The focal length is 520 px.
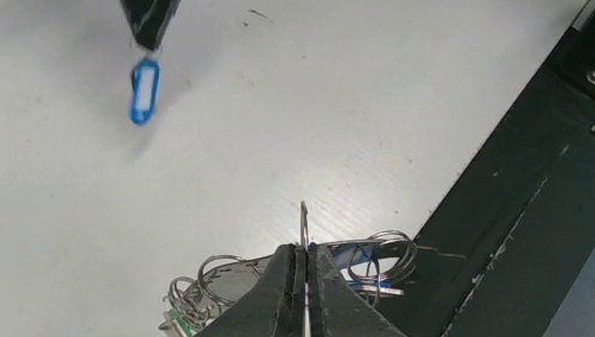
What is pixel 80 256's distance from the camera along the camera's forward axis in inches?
15.12

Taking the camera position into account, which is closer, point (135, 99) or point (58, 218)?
point (58, 218)

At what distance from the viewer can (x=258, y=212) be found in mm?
411

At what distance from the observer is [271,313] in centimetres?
9.0

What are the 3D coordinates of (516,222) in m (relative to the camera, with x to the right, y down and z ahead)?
(0.188, 0.047, 0.435)

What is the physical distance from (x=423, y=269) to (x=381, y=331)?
34.6 centimetres

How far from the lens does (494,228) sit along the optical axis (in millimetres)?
431

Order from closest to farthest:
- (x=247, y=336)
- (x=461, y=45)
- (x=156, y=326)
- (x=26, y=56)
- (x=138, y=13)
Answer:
1. (x=247, y=336)
2. (x=138, y=13)
3. (x=156, y=326)
4. (x=26, y=56)
5. (x=461, y=45)

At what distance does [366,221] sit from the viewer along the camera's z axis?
0.419 metres

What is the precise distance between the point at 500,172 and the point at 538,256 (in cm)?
7.9

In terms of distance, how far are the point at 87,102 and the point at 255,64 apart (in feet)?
0.471

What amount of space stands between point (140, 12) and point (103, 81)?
4.76 inches

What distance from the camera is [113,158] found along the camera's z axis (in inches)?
16.28

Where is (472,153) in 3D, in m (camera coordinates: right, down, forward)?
(0.155, -0.013, 0.453)

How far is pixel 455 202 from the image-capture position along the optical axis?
1.429ft

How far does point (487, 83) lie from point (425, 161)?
0.107 meters

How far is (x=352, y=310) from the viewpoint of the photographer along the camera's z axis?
0.092 metres

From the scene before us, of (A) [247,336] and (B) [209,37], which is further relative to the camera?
(B) [209,37]

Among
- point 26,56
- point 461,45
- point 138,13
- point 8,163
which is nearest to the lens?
point 138,13

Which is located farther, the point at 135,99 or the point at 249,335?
the point at 135,99

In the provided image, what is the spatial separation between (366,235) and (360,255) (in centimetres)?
1.8

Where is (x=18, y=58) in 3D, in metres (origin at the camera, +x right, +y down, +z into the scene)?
(-0.231, -0.090, 0.435)

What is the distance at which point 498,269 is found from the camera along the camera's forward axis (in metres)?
0.418
